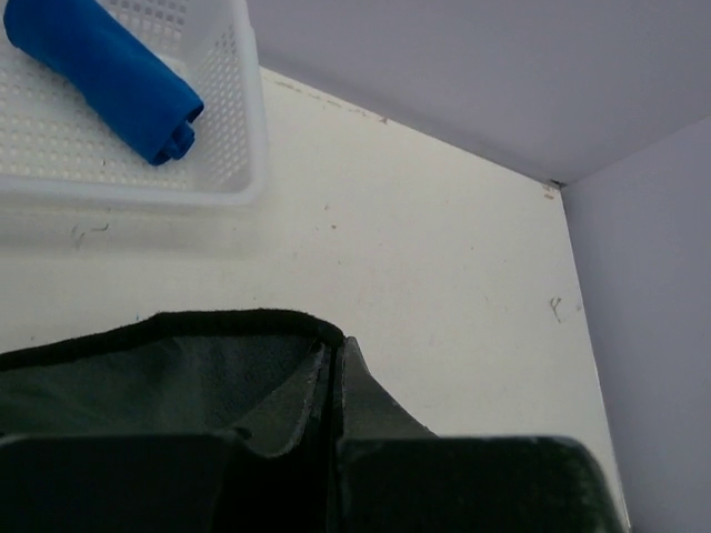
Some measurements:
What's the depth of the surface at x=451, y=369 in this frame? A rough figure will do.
580 mm.
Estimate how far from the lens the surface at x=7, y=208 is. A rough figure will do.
361 mm.
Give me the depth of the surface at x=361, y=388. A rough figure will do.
96 mm.
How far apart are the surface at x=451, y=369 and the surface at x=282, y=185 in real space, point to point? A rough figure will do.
323 mm.
